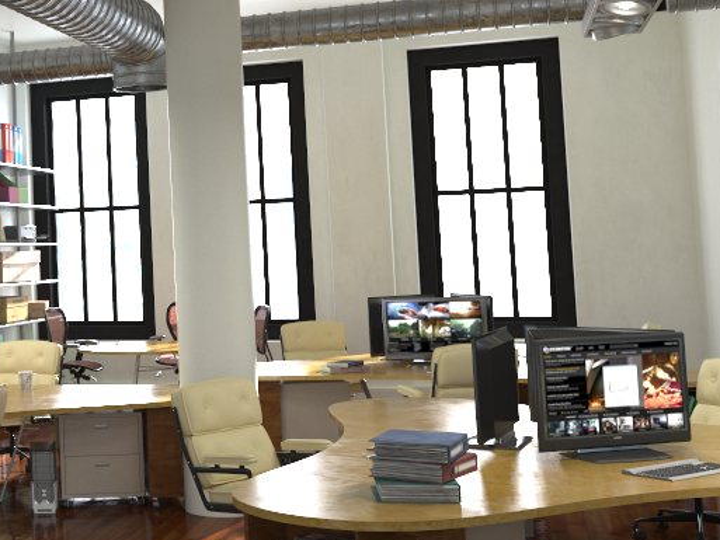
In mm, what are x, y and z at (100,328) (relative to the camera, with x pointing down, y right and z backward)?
(772, -3140, -15462)

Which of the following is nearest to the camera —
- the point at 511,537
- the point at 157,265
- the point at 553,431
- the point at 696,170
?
the point at 511,537

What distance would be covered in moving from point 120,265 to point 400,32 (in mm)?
11391

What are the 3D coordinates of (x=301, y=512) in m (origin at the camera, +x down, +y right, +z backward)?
(0.92, -0.23, -4.98)

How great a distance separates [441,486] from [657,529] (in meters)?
3.52

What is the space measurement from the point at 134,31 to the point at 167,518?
365 centimetres

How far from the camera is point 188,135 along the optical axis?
8.35 meters

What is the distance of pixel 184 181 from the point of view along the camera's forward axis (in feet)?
27.5

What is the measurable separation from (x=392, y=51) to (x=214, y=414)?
8.57 meters

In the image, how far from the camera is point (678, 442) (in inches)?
270

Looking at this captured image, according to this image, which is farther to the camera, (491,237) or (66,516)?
(491,237)

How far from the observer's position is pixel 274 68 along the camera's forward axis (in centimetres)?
1515

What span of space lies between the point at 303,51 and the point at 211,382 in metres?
8.45

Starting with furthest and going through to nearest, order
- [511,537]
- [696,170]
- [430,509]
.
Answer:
[696,170] > [511,537] > [430,509]

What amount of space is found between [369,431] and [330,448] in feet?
2.05

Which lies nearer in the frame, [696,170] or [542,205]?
[696,170]

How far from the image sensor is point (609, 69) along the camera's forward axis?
14.6m

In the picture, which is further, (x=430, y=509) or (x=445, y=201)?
(x=445, y=201)

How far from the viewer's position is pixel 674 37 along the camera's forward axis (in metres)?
14.5

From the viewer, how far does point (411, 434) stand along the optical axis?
5.48 metres

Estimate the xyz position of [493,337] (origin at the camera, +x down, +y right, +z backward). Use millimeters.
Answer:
(328, 629, -6736)

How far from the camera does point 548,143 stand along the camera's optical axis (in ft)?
48.8

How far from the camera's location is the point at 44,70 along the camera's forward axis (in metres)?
11.7
